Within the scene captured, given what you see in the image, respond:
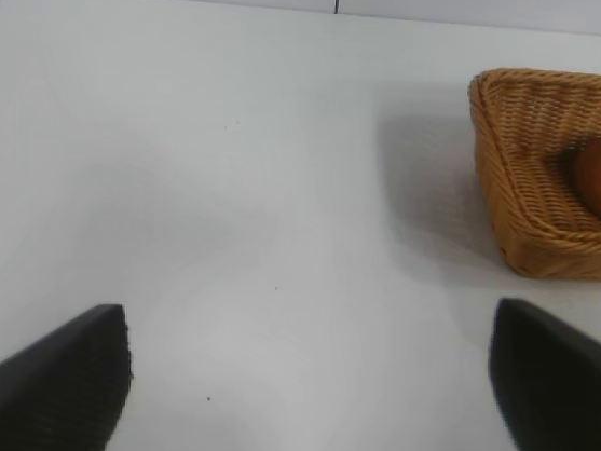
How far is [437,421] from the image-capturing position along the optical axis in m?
0.37

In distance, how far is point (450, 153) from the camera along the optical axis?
543mm

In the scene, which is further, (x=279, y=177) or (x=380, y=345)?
(x=279, y=177)

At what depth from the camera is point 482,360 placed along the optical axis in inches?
4.70

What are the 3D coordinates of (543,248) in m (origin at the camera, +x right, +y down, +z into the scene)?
(0.163, 0.016, 0.371)

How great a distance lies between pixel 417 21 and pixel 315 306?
43.5 cm

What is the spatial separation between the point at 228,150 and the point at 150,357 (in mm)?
214

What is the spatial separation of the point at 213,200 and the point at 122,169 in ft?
0.29

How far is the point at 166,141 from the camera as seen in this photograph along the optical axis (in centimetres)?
52.5

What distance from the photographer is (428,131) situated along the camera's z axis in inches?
22.11

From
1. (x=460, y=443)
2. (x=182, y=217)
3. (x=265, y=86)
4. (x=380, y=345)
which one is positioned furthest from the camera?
(x=265, y=86)

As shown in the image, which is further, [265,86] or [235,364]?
[265,86]

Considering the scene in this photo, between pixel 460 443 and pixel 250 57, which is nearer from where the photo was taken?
pixel 460 443

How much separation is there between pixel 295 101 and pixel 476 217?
0.716ft

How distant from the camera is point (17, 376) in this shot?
0.09 meters

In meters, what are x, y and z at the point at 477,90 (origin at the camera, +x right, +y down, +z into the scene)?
(0.149, -0.114, 0.468)

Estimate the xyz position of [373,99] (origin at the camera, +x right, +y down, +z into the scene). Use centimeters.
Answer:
(7.7, -13.3, 58.7)

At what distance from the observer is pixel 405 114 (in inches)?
22.64

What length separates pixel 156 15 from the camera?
2.141 ft

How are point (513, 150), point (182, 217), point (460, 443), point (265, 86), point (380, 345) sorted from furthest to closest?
point (265, 86) > point (513, 150) > point (182, 217) > point (380, 345) > point (460, 443)

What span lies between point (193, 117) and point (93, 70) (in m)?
0.12

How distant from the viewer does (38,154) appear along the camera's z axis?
503mm

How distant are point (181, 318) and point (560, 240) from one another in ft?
0.88
